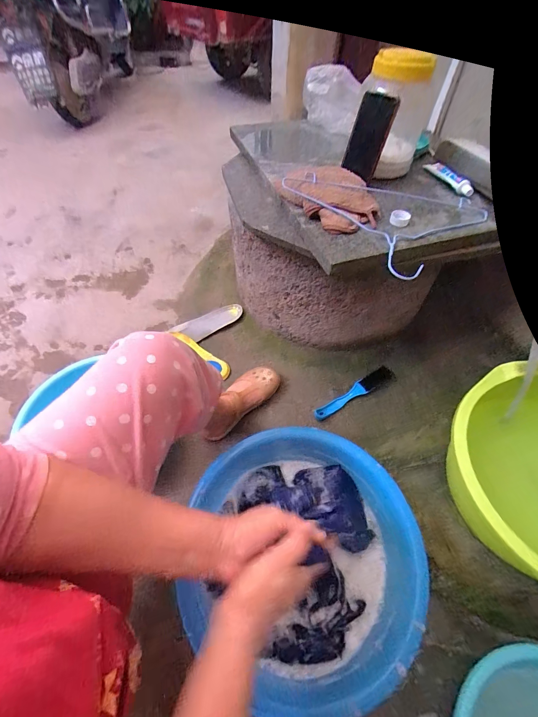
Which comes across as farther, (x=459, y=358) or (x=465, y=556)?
(x=459, y=358)

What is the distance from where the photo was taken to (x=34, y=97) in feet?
6.267

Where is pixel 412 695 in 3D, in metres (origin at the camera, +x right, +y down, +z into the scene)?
(0.247, 0.578, 0.526)

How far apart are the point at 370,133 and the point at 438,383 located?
22.91 inches

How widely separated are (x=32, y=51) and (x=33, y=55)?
2.1cm

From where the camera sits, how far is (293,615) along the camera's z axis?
19.50 inches

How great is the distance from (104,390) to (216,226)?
116.5 cm

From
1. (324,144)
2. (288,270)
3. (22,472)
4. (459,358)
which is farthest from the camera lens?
(324,144)

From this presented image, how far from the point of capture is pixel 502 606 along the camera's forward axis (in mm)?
575

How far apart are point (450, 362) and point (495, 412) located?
0.518 feet

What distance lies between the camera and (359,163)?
0.639 m

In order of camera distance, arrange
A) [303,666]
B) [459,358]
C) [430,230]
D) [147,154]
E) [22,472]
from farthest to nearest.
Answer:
[147,154] → [459,358] → [430,230] → [303,666] → [22,472]

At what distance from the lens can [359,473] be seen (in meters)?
0.596

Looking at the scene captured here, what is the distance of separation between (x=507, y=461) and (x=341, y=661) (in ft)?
1.899

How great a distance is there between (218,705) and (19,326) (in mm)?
1165

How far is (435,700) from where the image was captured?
520 millimetres

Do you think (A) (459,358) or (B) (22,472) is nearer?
(B) (22,472)

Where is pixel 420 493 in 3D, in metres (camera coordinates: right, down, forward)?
(0.334, 0.298, 0.677)

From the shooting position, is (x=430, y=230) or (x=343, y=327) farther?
(x=343, y=327)

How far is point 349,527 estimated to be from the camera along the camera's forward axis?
55.4cm

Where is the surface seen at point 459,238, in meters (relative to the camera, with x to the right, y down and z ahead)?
(0.342, -0.216, 0.550)

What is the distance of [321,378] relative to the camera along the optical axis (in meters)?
0.817

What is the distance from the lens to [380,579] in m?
0.537
